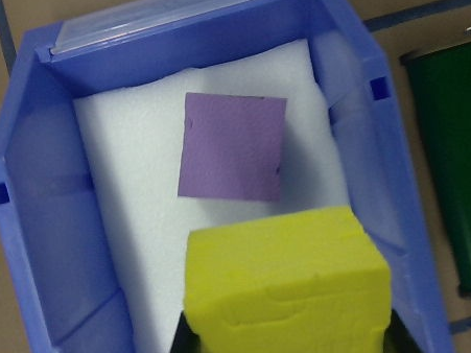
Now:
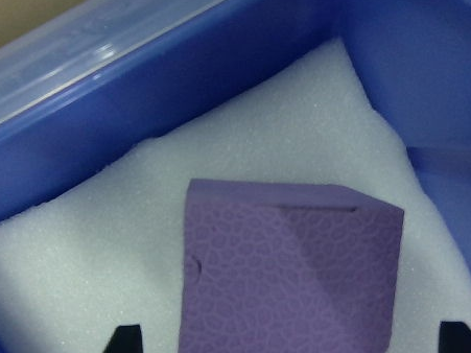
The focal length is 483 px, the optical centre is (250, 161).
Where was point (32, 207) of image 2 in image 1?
[123, 87]
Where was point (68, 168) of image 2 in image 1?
[147, 71]
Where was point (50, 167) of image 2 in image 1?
[139, 67]
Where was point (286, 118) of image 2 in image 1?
[266, 75]
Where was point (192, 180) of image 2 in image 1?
[208, 93]
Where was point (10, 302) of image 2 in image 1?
[98, 134]
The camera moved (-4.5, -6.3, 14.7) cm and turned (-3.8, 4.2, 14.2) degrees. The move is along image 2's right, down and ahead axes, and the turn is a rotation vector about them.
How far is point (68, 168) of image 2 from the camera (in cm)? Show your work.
Same point in image 1: (147, 71)
Lens distortion: small
Corrected for the turn = (147, 71) rotated by (3.8, -4.2, -14.2) degrees = (84, 69)
Shift in y = 69 - 168 = -99 px
Pixels from centre = 69 - 161 = -92 px
Depth = (focal length * move down - pixels from centre * move ahead) / shift = (483 * (-6.3) - (-92) * 14.7) / (-99) = (-3042.9 - (-1352.4)) / (-99) = -1690.5 / (-99) = 17.1 cm
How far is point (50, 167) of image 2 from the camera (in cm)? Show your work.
Same point in image 1: (139, 67)
Lens distortion: small
Corrected for the turn = (139, 67) rotated by (3.8, -4.2, -14.2) degrees = (75, 67)
Shift in y = 67 - 167 = -100 px
Pixels from centre = 67 - 161 = -94 px
Depth = (focal length * move down - pixels from centre * move ahead) / shift = (483 * (-6.3) - (-94) * 14.7) / (-100) = (-3042.9 - (-1381.8)) / (-100) = -1661.1 / (-100) = 16.6 cm
